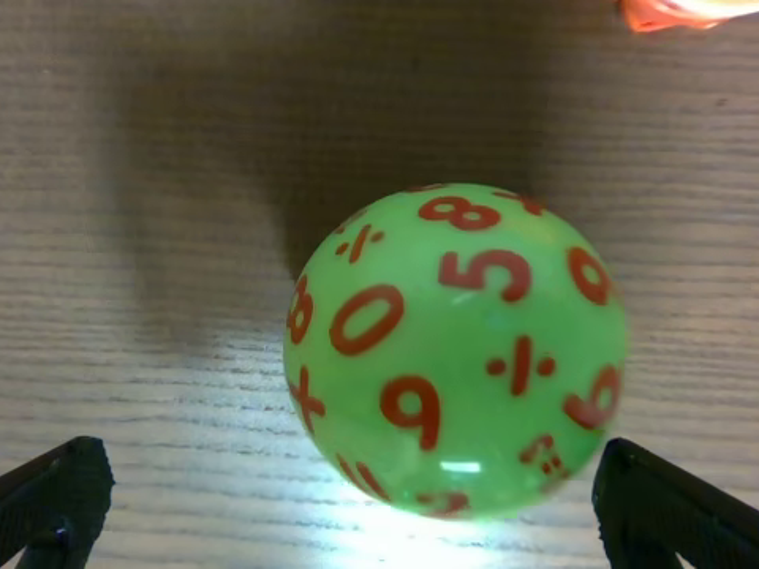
- the green ball near (456, 351) from gripper fingertips: 3.6 cm
